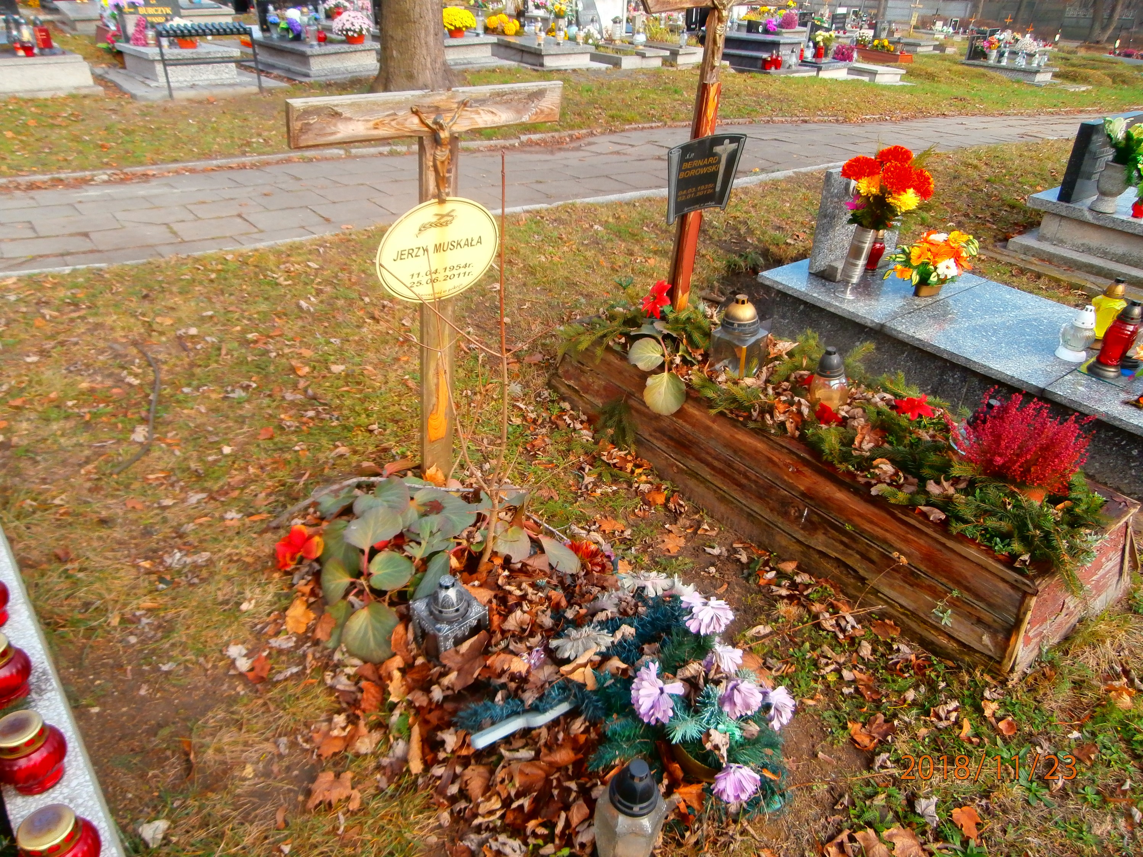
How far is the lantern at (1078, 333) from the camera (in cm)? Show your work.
Opposite edges: (1087, 305), (1072, 362)
True size ~ 21.4 cm
Size in the image = sqrt((1087 - 1072)**2 + (362 - 305)**2) = 59 px
Focal length ~ 790 px
Distance = focal length * true size / size in the image = 790 * 21.4 / 59 = 286.5 cm
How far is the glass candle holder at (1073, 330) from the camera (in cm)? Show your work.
Opposite edges: (1087, 305), (1073, 362)
True size ~ 21.3 cm
Size in the image = sqrt((1087 - 1073)**2 + (362 - 305)**2) = 59 px
Distance = focal length * true size / size in the image = 790 * 21.3 / 59 = 285.2 cm
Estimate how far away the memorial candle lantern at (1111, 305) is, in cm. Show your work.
Opposite edges: (1122, 278), (1097, 339)
True size ~ 24.4 cm
Size in the image = sqrt((1122 - 1097)**2 + (339 - 278)**2) = 66 px
Distance = focal length * true size / size in the image = 790 * 24.4 / 66 = 292.1 cm
